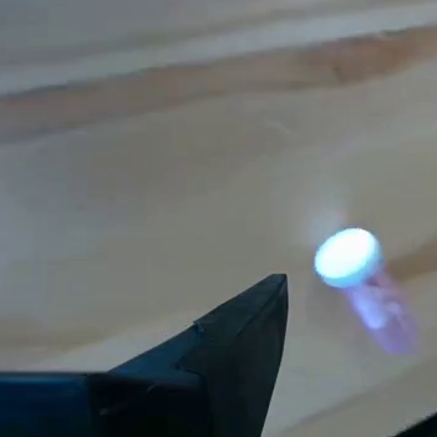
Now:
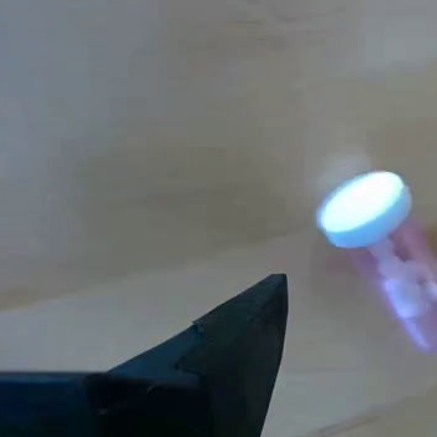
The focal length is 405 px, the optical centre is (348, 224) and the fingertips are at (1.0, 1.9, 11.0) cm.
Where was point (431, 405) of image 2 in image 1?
[391, 391]
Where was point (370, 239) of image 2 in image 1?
[356, 281]
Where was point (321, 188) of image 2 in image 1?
[313, 242]
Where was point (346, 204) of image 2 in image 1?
[333, 254]
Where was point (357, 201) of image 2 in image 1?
[341, 251]
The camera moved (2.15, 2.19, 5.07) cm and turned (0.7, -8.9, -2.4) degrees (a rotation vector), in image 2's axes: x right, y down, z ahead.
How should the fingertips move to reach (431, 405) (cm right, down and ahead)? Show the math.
In image 1: (391, 391)
Lens distortion: small
Without the rotation = (391, 391) rotated by (-0.7, 8.9, 2.4) degrees = (449, 405)
Parallax in x = 449 - 431 = 18 px
Pixels from centre = 449 - 348 = 101 px
Depth = (focal length · move right - pixels from centre · move ahead) / parallax = (405 · 2.15 - 101 · 5.07) / 18 = (870.75 - 512.07) / 18 = 358.68 / 18 = 19.9 cm
Right of the camera = (x - centre x) · depth / focal length = (431 - 348) · 19.9 / 405 = 4.1 cm
Down from the camera = (y - centre y) · depth / focal length = (405 - 224) · 19.9 / 405 = 8.9 cm
From the fingertips = (right, down, depth) - fingertips = (4.1, 8.9, 19.9) - (1.0, 1.9, 11.0) = (3.1, 7.0, 8.9) cm
Would closing now pinch that exact spot? no
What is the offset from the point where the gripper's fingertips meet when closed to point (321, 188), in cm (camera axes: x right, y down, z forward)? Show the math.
In image 1: (313, 242)
Lens distortion: small
Without the rotation = (313, 242) rotated by (-0.7, 8.9, 2.4) degrees = (375, 247)
Parallax in y = 247 - 188 = 59 px
Pixels from centre = 247 - 224 = 23 px
Depth = (focal length · move down - pixels from centre · move ahead) / parallax = (405 · 2.19 - 23 · 5.07) / 59 = (886.95 - 116.61) / 59 = 770.34 / 59 = 13.1 cm
Right of the camera = (x - centre x) · depth / focal length = (321 - 348) · 13.1 / 405 = -0.9 cm
Down from the camera = (y - centre y) · depth / focal length = (188 - 224) · 13.1 / 405 = -1.2 cm
From the fingertips = (right, down, depth) - fingertips = (-0.9, -1.2, 13.1) - (1.0, 1.9, 11.0) = (-1.9, -3.1, 2.1) cm
Would closing now pinch that exact spot? no
